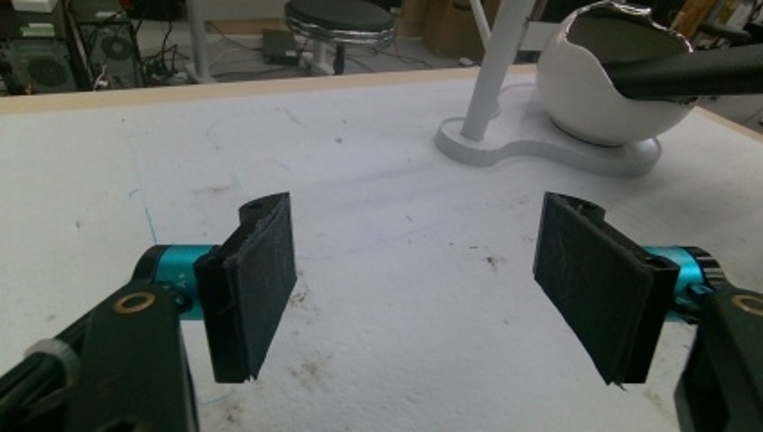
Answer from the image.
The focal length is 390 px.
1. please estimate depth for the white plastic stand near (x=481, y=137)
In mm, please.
Approximately 328 mm
